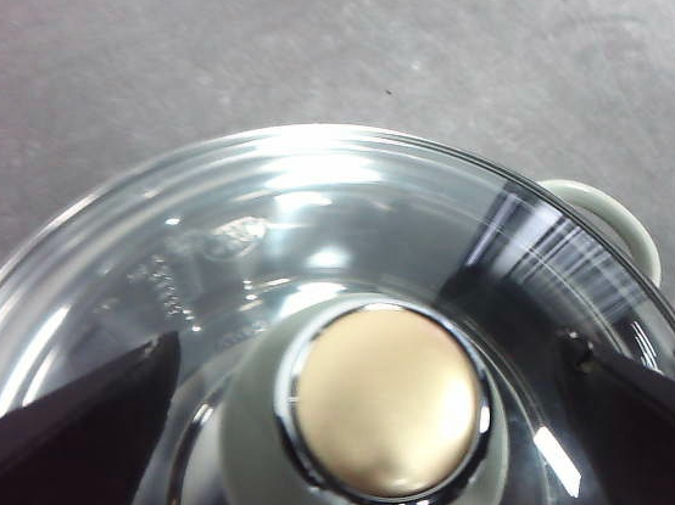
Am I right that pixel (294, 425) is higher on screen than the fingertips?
no
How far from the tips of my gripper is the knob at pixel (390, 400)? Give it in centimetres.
1.8 centimetres
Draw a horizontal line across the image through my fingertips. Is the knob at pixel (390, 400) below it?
yes
